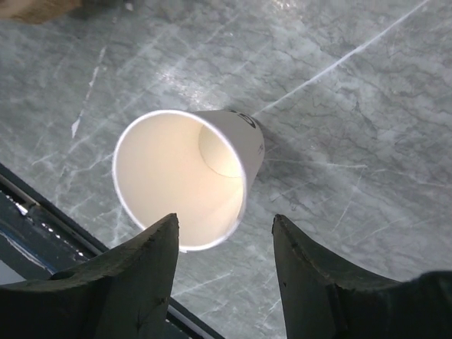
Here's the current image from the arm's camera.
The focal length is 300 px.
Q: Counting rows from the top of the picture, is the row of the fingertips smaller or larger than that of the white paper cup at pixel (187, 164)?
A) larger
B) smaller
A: A) larger
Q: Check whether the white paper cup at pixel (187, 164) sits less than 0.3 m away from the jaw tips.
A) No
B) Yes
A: B) Yes
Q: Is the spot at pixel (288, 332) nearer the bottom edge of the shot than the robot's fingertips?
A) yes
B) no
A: A) yes
